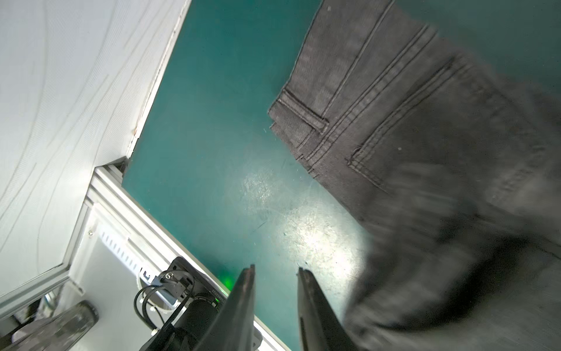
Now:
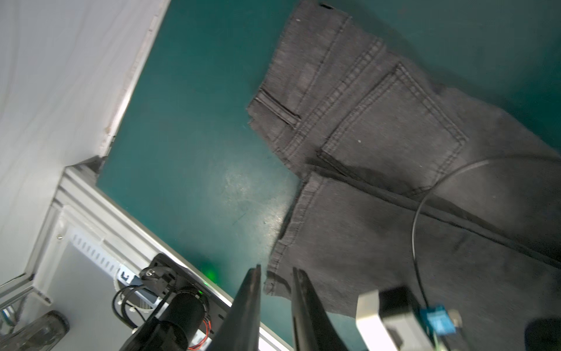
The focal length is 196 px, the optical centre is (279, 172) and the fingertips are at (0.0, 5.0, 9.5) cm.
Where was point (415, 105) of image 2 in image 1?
[476, 106]
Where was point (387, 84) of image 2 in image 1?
[439, 80]
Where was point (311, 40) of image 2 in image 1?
[344, 31]
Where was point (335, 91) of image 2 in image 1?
[372, 91]
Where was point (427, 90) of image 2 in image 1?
[492, 87]
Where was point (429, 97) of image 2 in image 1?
[495, 97]
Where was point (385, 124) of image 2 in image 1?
[434, 129]
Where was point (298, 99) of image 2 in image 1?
[326, 100]
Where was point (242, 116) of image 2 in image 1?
[263, 120]
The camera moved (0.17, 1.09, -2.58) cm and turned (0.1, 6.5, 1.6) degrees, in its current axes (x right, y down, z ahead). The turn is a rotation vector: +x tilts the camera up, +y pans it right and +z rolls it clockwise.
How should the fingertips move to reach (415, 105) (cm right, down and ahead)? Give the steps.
Match in image 1: (476, 106)
Lens distortion: small
Without the rotation = (476, 106) rotated by (-0.1, -6.5, -1.6) degrees = (434, 108)
Shift in x = 434 − 415 = 19 px
Pixels from centre = 434 − 279 = 155 px
Depth = (focal length × move right − pixels from centre × move ahead) ÷ shift = (196 × 0.17 − 155 × (-2.58)) ÷ 19 = (33.32 − (-399.9)) ÷ 19 = 433.22 ÷ 19 = 22.8 cm
Right of the camera ≈ 15.9 cm
Down from the camera ≈ -7.2 cm
Offset = (right, down, depth) − fingertips = (15.9, -7.2, 22.8) − (0.0, 5.0, 9.5) = (15.9, -12.2, 13.3) cm
Between the fingers? no
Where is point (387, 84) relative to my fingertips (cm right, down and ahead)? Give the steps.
Match in image 1: (439, 80)
Lens distortion: small
Without the rotation = (439, 80) rotated by (-0.1, -6.5, -1.6) degrees = (403, 84)
Shift in x = 403 − 387 = 16 px
Pixels from centre = 403 − 279 = 124 px
Depth = (focal length × move right − pixels from centre × move ahead) ÷ shift = (196 × 0.17 − 124 × (-2.58)) ÷ 16 = (33.32 − (-319.92)) ÷ 16 = 353.24 ÷ 16 = 22.1 cm
Right of the camera ≈ 12.2 cm
Down from the camera ≈ -9.3 cm
Offset = (right, down, depth) − fingertips = (12.2, -9.3, 22.1) − (0.0, 5.0, 9.5) = (12.2, -14.3, 12.6) cm
Between the fingers? no
